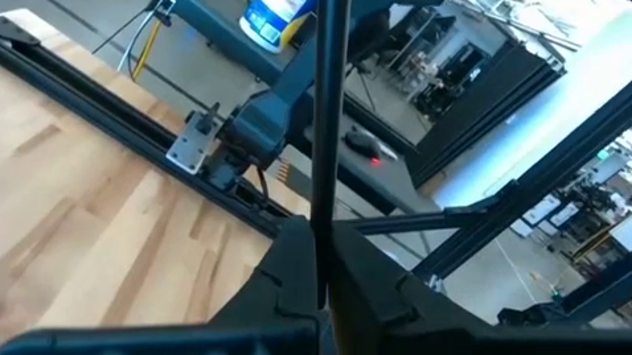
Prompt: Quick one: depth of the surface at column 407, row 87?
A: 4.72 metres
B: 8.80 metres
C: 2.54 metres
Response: A: 4.72 metres

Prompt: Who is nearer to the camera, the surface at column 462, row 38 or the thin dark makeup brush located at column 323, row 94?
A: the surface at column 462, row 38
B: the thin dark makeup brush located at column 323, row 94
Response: B: the thin dark makeup brush located at column 323, row 94

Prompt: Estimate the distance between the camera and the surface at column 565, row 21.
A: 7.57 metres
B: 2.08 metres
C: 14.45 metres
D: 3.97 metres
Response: D: 3.97 metres

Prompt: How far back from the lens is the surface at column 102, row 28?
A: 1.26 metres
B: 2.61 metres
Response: B: 2.61 metres

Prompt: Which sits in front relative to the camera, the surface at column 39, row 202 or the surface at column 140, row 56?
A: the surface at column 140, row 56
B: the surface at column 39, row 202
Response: B: the surface at column 39, row 202

